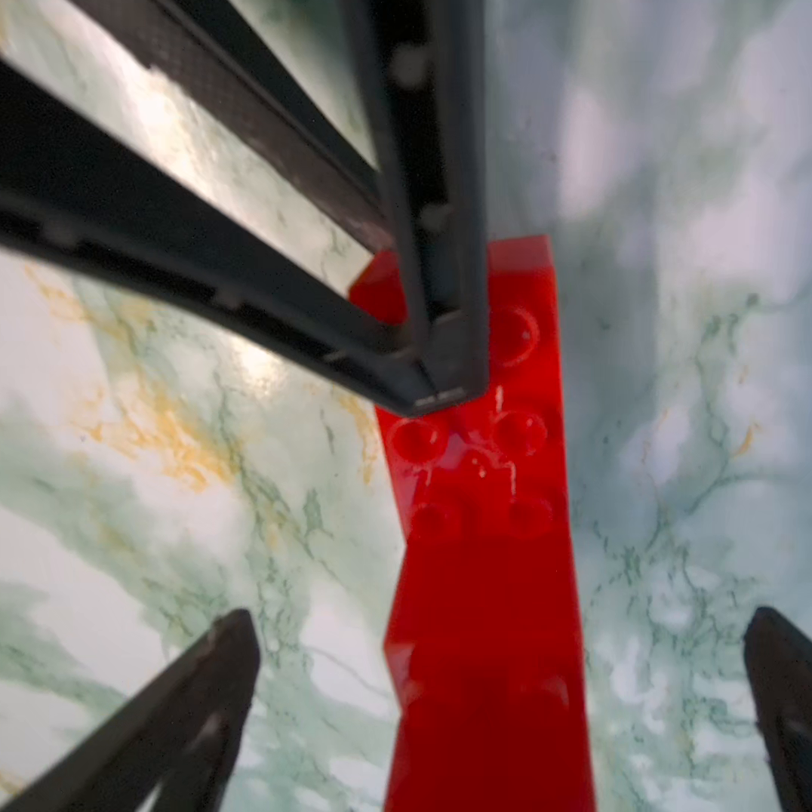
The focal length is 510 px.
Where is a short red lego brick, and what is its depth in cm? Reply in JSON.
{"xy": [482, 640], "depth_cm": 7.6}
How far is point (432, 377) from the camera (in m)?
0.07
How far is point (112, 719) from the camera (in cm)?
6.7
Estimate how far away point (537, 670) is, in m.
0.07
